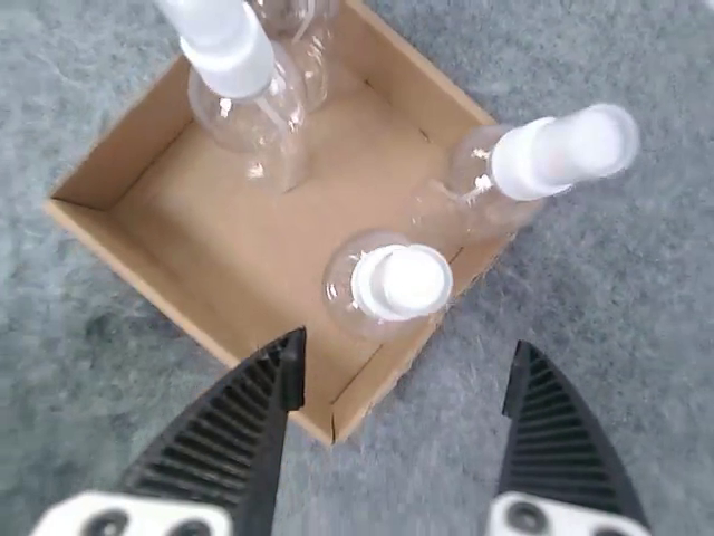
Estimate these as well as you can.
the surface at (x=621, y=69) range from camera: 28.2 cm
range offset the surface at (x=449, y=322) behind the surface at (x=527, y=375): 15.1 cm
nearest to cam (the surface at (x=266, y=384)|the surface at (x=161, y=158)): the surface at (x=266, y=384)
